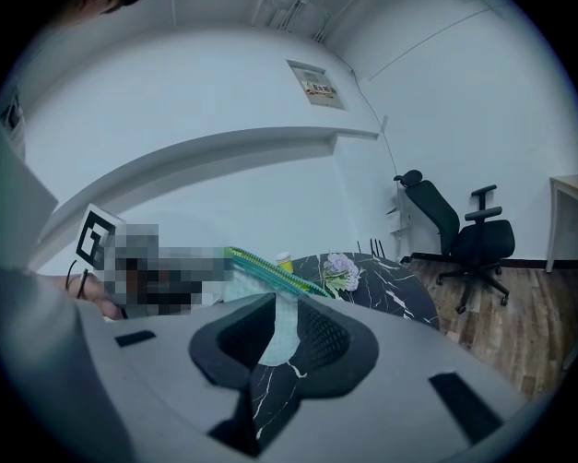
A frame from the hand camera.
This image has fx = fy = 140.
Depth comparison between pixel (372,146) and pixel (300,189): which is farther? Pixel (372,146).
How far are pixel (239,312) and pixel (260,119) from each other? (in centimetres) Approx. 86.2 centimeters.
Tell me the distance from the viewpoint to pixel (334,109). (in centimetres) Approx. 85.3 centimeters.
